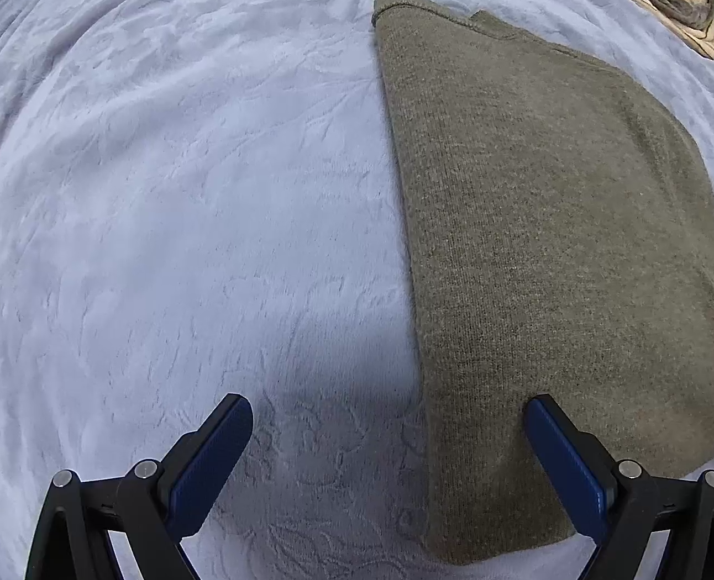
Tell me the distance from the viewpoint to the spot at [455, 364]. Answer in meters. No need to be exact. Reply in plain English. Answer: Maybe 0.11 m.
Estimate the true distance between the spot at [455, 364] and the brown sweater at [552, 254]. Answer in meters. No need to be exact. Reply in plain English. Answer: Around 0.06 m, point to point.
Estimate the distance from the camera to the brown sweater at [552, 254]. Answer in meters. No need to be exact. Reply in plain English. Answer: Close to 0.11 m.
How far apart, point to point, are the spot at [470, 474] and the spot at [174, 193]? Answer in meters. No need to be exact. Reply in plain English. Answer: My estimate is 0.18 m.
how far away is the soft purple blanket at [165, 199] from the spot at [161, 278]
Answer in meters. No need to be exact. Reply in plain English. Answer: They're about 0.04 m apart.
Taking depth into account, what's the distance between the spot at [539, 398] and the spot at [341, 9]? Answer in meters. No need to be exact. Reply in plain English. Answer: I'd say 0.25 m.
does the soft purple blanket at [165, 199] sit further than 0.062 m away from the lens
True or false? Answer: true
